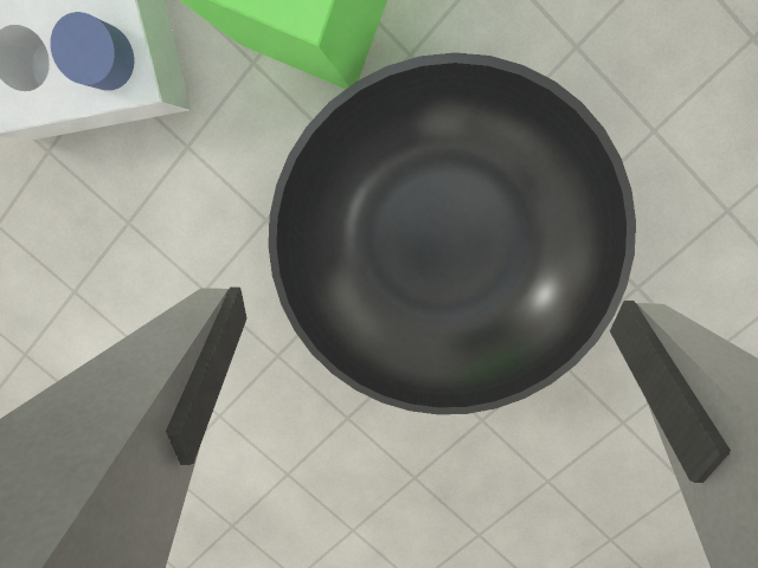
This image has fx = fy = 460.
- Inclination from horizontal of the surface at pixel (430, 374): 51 deg
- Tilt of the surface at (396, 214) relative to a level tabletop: 0 deg
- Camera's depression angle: 76 deg
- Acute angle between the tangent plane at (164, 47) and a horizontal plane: 90 deg
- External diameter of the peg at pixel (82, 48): 2 cm
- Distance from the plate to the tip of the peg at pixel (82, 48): 1 cm
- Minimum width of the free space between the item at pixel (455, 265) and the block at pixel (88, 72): 5 cm
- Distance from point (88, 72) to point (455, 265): 15 cm
